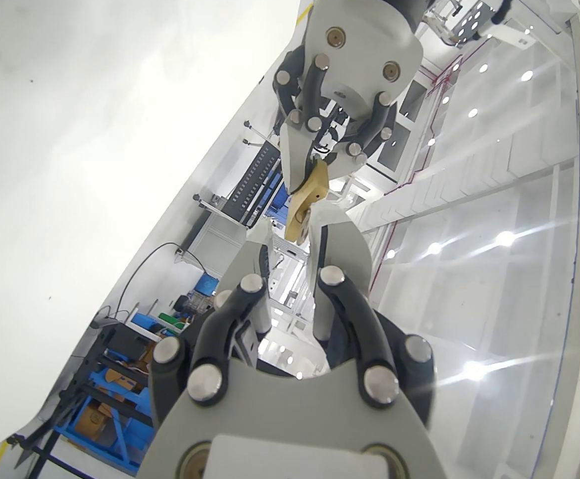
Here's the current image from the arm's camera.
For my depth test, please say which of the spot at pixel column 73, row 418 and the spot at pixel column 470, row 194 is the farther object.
the spot at pixel column 470, row 194
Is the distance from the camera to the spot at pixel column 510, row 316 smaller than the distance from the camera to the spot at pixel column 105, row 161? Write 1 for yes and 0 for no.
0
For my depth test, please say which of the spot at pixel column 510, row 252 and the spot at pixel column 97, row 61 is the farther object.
the spot at pixel column 510, row 252
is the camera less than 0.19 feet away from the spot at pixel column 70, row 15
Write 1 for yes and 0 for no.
0
